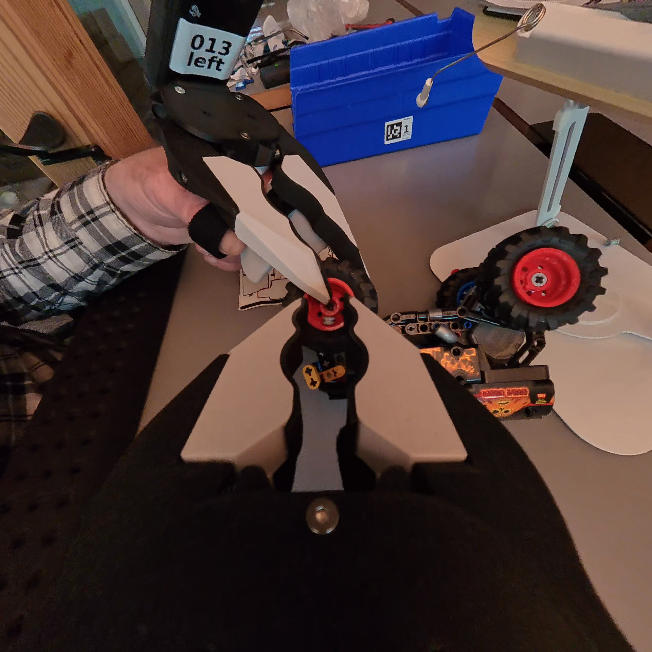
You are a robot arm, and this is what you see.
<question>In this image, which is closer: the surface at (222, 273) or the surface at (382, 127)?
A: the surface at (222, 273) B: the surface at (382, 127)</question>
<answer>A</answer>
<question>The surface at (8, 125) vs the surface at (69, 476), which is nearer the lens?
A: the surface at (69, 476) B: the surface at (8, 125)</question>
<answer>A</answer>
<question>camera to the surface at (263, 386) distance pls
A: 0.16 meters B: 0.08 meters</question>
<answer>B</answer>
